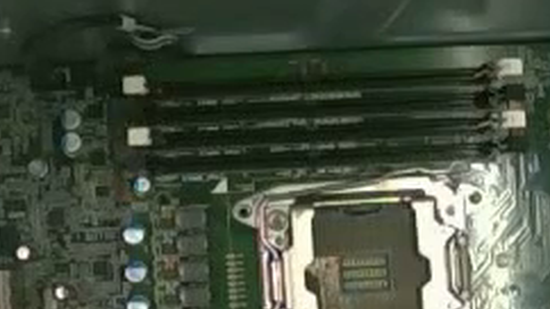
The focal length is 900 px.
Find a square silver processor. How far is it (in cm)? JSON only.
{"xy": [364, 262], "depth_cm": 36.0}
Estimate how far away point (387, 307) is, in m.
0.360
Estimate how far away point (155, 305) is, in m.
0.359
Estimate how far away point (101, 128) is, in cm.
36.1
